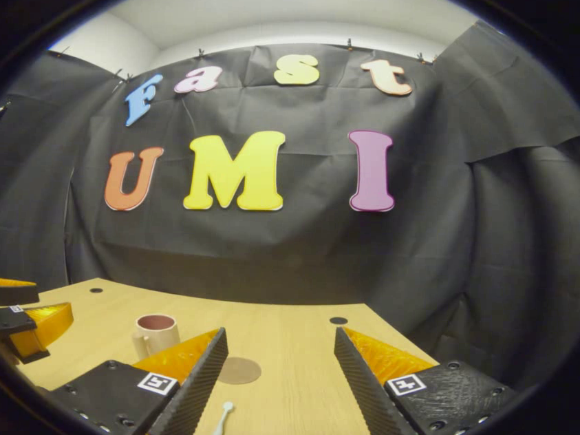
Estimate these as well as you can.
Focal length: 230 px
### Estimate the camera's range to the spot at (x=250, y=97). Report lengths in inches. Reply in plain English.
The spot at (x=250, y=97) lies at roughly 31.3 in from the camera.

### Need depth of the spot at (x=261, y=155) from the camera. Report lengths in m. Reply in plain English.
The camera sees the spot at (x=261, y=155) at a depth of 0.732 m.

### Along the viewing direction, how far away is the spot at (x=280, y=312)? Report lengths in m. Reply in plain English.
The spot at (x=280, y=312) is at a depth of 0.636 m.

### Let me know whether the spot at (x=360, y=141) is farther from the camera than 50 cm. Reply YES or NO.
YES.

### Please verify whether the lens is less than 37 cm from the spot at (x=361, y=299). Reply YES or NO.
NO.

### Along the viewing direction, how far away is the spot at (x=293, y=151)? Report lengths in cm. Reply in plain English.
From the lens, the spot at (x=293, y=151) is about 72.0 cm away.

